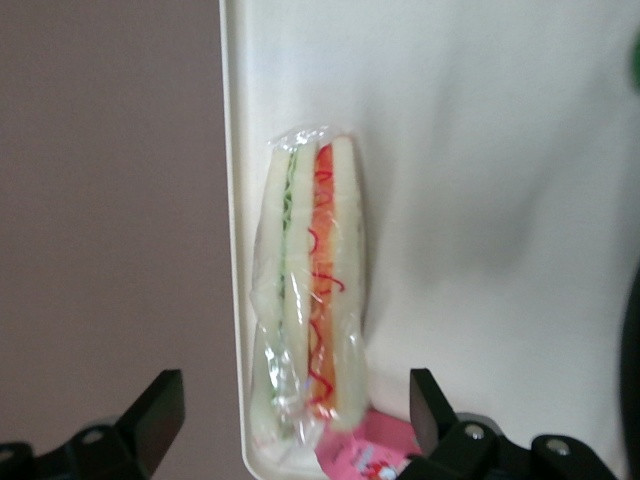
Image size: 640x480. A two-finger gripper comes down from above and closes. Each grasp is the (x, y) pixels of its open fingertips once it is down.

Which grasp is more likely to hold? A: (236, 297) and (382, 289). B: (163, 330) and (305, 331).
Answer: A

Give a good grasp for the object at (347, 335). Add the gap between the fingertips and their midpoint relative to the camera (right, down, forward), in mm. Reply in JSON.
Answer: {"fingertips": [[236, 281], [381, 277]], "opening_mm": 76, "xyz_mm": [-9, 20, 200]}

